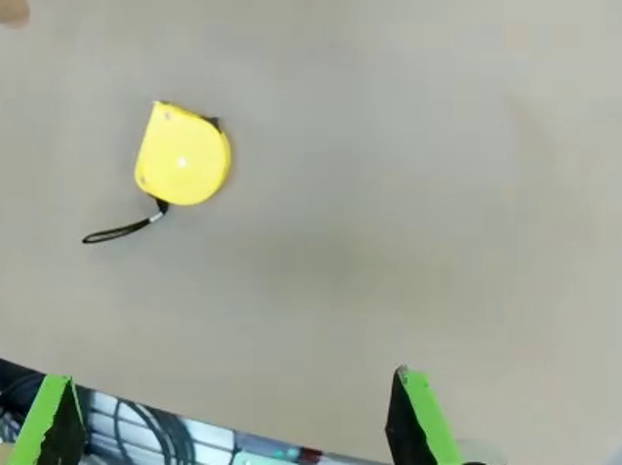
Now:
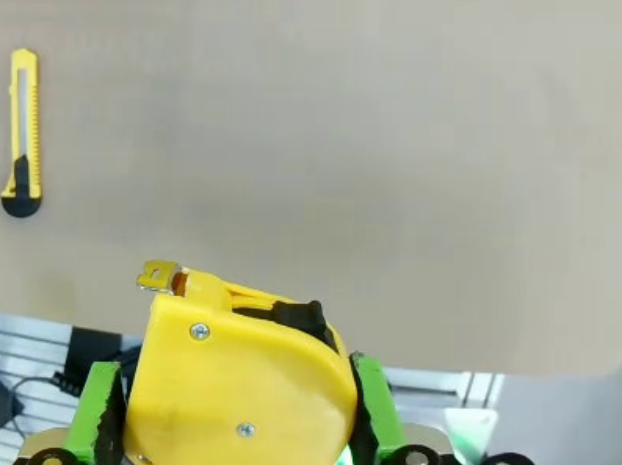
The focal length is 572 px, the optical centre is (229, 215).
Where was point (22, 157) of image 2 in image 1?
out of view
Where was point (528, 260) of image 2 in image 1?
[473, 341]
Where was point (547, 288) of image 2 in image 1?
[496, 377]
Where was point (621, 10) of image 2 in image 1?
out of view
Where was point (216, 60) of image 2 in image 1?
[98, 66]
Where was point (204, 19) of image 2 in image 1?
[88, 19]
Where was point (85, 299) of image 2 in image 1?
out of view
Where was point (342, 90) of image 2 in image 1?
[239, 108]
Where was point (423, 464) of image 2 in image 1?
on the gripper
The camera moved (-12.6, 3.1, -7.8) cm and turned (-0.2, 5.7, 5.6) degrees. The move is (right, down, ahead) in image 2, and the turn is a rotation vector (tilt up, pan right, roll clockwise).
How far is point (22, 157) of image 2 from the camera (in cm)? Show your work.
Same point in image 1: out of view, so can't triangulate
Depth: about 46.1 cm
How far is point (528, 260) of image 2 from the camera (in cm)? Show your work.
Same point in image 1: (473, 341)
Lens distortion: too large to triangulate
Depth: about 46.2 cm
